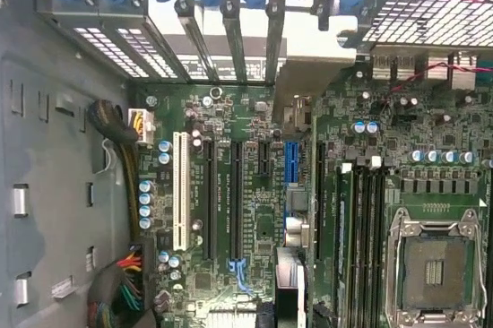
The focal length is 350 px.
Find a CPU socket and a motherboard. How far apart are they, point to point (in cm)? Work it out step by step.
CPU socket: pixel (434, 271), depth: about 27.9 cm
Motherboard: pixel (400, 188), depth: about 27.4 cm
Gap in the image plane: about 7.2 cm
Depth gap = 27.9 - 27.4 = 0.5 cm
Distance = sqrt(gap in the image plane^2 + depth gap^2) = sqrt(7.2^2 + 0.5^2) = 7.2 cm
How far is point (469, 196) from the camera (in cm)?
27.8
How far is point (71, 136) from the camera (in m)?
0.19
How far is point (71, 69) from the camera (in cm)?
18.4
